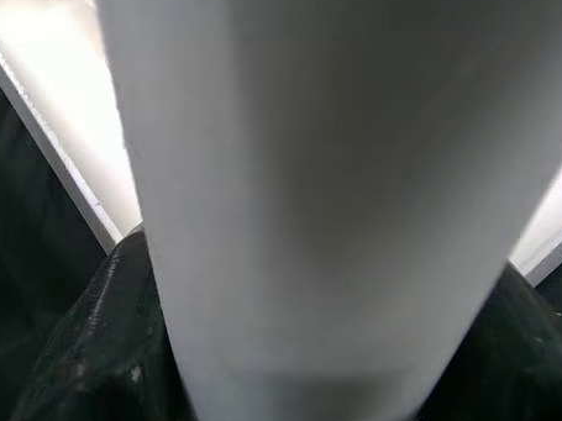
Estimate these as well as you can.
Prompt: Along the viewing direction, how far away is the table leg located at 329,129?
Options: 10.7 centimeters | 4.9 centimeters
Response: 4.9 centimeters

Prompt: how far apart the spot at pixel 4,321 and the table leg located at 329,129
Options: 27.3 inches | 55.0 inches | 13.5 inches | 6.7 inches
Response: 6.7 inches

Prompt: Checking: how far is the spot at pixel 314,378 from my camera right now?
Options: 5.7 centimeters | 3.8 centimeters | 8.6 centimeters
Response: 5.7 centimeters

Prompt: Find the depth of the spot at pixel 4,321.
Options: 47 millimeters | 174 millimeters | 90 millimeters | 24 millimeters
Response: 174 millimeters

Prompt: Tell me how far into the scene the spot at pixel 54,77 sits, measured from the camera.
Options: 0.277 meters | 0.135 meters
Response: 0.277 meters

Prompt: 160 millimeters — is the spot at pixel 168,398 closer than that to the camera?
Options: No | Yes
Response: Yes

